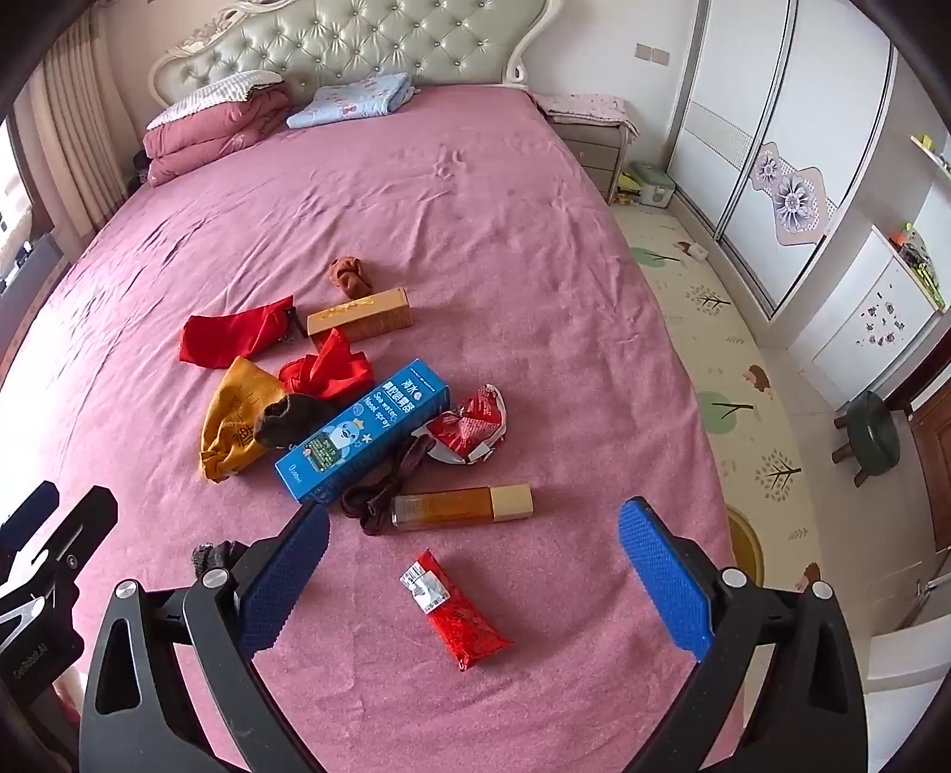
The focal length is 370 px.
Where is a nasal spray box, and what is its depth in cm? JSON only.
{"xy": [362, 430], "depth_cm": 31.3}
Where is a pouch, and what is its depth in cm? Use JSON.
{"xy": [238, 417], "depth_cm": 33.1}
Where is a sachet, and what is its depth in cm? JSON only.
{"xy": [454, 613], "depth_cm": 25.3}
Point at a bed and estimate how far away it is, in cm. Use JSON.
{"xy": [476, 179], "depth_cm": 66.2}
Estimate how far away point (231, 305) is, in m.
0.474
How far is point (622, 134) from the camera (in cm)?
125.2
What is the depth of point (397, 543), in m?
0.303
